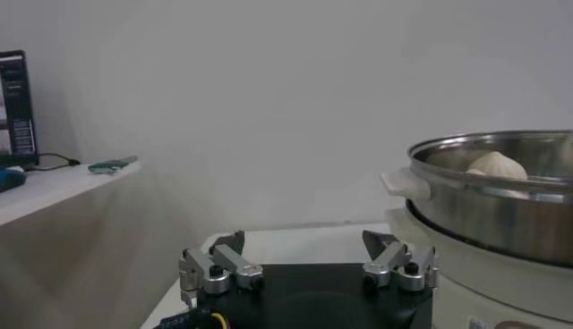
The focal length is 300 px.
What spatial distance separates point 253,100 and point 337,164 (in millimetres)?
241

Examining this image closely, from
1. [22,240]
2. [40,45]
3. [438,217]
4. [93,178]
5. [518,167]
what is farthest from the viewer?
[22,240]

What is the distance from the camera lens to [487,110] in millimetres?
623

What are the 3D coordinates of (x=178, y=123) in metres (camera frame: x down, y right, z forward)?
(-0.103, -0.262, 0.694)

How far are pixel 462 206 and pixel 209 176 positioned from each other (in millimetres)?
564

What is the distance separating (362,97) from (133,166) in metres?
0.495

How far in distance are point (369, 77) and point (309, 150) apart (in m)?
0.205

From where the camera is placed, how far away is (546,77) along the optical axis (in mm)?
598

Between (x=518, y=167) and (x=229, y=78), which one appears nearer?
(x=518, y=167)

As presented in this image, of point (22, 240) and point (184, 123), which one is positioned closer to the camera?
point (184, 123)

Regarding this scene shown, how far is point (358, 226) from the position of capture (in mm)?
682

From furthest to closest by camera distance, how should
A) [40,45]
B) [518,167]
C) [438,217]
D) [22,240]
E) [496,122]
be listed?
[22,240], [40,45], [496,122], [518,167], [438,217]

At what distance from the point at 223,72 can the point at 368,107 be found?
0.331 meters

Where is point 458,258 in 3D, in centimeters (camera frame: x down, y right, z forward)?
(9.5, 17.5, 30.2)

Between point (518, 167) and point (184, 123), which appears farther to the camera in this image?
point (184, 123)

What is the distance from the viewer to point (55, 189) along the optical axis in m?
0.432

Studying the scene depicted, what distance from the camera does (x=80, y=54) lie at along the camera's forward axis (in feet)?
2.228

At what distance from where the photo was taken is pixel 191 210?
2.432 ft

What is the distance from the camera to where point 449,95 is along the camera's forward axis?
0.623 m

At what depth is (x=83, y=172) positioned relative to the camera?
0.544 metres

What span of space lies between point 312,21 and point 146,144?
1.572 ft

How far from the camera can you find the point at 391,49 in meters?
0.612

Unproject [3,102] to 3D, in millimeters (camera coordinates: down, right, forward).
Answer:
(-143, -632, 644)
